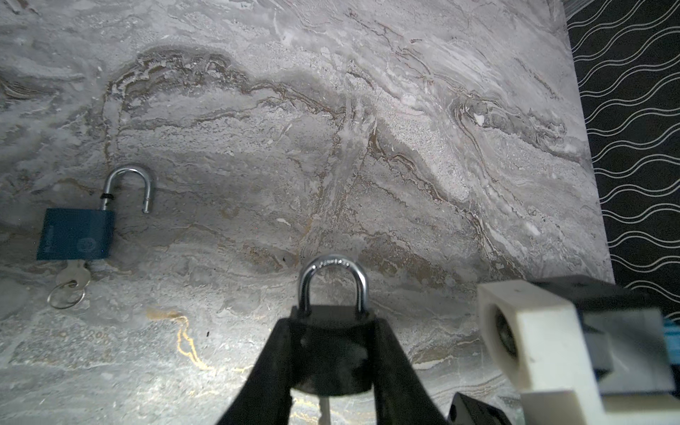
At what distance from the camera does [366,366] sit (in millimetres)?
84

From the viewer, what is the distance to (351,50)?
0.300m

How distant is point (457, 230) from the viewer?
315mm

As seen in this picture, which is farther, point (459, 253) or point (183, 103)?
point (459, 253)

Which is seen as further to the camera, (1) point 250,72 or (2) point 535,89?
(2) point 535,89

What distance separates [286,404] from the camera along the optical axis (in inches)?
3.20

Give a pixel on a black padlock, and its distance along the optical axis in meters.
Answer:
[333,353], 0.082 meters

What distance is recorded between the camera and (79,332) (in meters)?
0.175

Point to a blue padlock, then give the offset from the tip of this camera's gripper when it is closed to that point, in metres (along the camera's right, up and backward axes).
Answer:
(75, 236), offset (-0.187, 0.025, -0.078)

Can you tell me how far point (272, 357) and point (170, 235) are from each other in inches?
7.12

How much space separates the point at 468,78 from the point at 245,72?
329 millimetres

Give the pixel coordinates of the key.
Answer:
[323, 406]

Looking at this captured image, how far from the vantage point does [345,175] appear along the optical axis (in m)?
0.271

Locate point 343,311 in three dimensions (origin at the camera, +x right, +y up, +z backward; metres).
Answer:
(0.003, -0.041, -0.093)

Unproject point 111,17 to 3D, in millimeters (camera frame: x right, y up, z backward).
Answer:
(-201, 153, -214)

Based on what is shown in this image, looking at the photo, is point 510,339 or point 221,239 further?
point 221,239

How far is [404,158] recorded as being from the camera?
0.304 metres

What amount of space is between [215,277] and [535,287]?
22.2cm

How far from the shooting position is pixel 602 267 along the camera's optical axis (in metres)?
0.413

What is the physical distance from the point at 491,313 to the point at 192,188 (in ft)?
0.765

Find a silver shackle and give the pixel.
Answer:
(332, 261)
